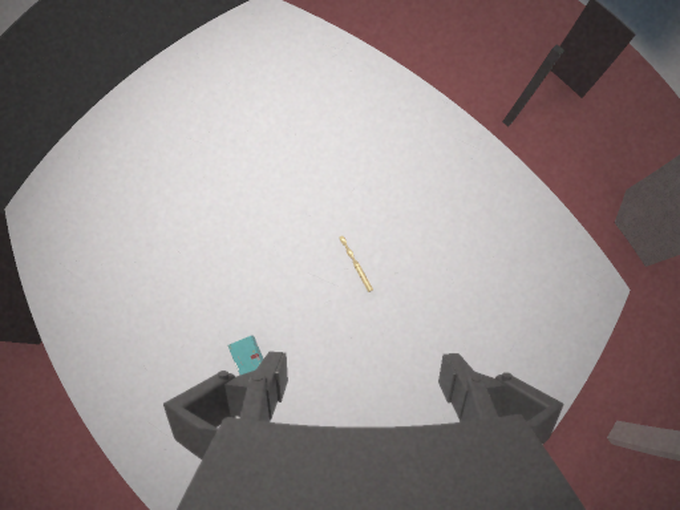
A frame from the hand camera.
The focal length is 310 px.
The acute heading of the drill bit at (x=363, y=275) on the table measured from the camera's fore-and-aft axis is 32 degrees.
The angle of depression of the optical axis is 75 degrees.
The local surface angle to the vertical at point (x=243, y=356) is 90 degrees.
